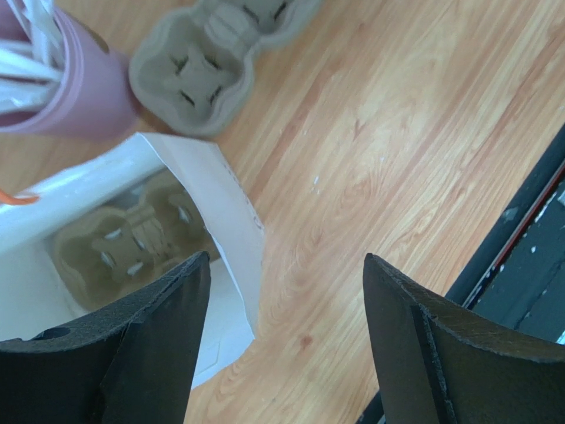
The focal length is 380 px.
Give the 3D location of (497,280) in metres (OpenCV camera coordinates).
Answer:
(0.267, 0.085, 0.467)

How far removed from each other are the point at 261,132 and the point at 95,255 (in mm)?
215

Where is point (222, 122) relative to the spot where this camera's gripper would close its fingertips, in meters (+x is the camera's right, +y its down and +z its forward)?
(-0.059, -0.107, 0.220)

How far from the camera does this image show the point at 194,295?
12.3 centimetres

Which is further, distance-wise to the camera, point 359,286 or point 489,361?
point 359,286

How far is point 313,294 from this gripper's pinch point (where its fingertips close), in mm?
327

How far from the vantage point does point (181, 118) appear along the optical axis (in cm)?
37.2

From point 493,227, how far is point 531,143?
107 mm

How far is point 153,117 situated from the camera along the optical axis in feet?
1.412

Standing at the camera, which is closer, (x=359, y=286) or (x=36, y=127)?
(x=36, y=127)

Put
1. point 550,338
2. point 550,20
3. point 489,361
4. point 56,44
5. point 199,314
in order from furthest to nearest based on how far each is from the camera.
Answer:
point 550,338 > point 550,20 > point 56,44 > point 199,314 > point 489,361

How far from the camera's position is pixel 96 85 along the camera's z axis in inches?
12.53

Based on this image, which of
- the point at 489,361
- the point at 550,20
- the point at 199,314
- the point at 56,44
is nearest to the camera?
the point at 489,361

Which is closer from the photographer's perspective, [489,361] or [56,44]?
[489,361]

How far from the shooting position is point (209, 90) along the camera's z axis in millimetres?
404

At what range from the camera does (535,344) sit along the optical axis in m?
0.067

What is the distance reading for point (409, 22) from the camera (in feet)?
1.384

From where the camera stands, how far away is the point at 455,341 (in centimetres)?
6.8

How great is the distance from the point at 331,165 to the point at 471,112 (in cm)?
17.3

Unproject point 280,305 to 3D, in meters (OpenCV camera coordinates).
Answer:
(-0.002, 0.114, 0.465)

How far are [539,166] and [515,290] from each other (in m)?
0.154

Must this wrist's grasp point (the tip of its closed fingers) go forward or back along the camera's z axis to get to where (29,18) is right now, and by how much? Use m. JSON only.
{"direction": "forward", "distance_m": 0.124}

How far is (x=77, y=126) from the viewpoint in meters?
0.335

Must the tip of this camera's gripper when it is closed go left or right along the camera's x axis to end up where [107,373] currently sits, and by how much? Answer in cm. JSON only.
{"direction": "left", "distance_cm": 3.1}

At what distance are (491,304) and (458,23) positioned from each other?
33.6 centimetres

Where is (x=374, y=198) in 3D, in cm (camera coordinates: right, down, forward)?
(10.9, -1.6, 44.9)

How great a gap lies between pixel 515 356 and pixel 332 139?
1.322ft
